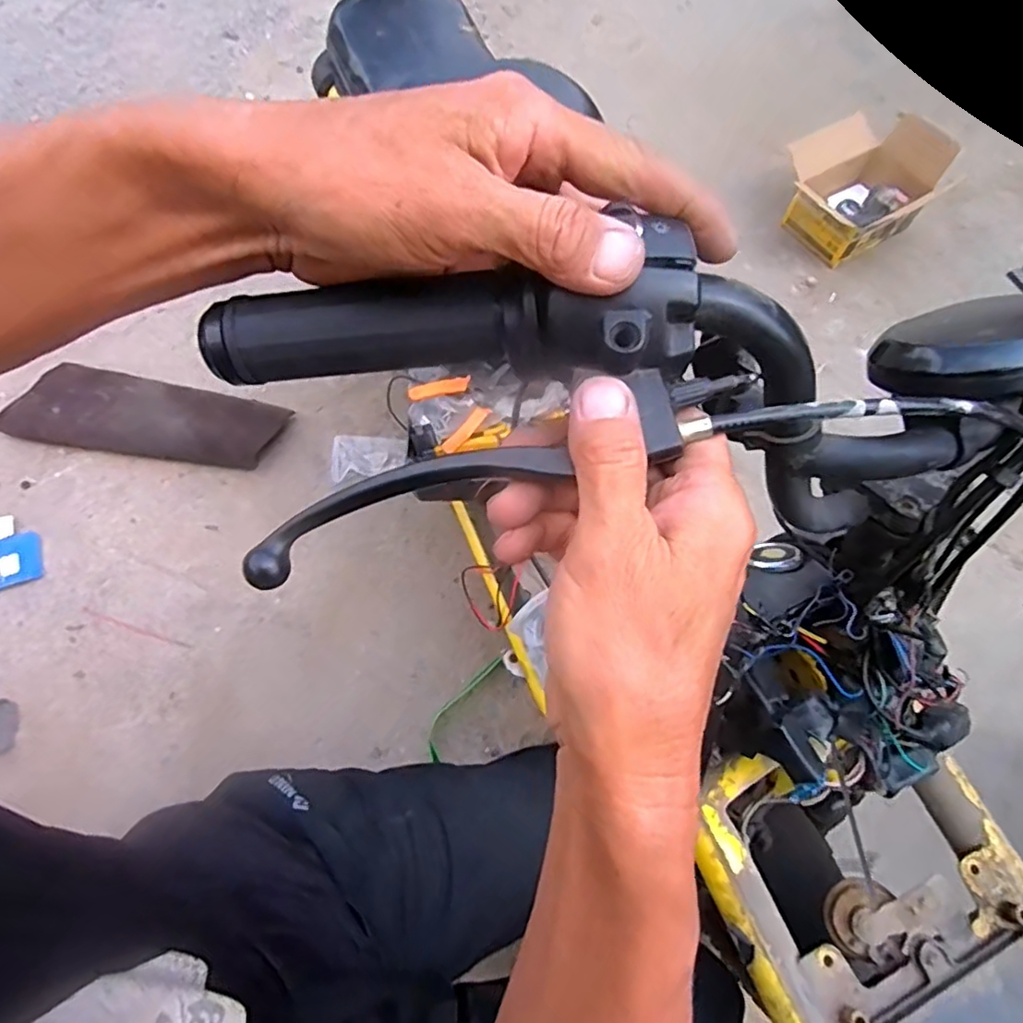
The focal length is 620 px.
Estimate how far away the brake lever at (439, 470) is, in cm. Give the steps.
Endpoints: (248, 552), (671, 407)
True size ≈ 17.0 cm
Apparent size = √((671 - 248)² + (552 - 407)²) = 447 px
Depth = focal length × true size / apparent size = 620 × 17.0 / 447 = 23.6 cm
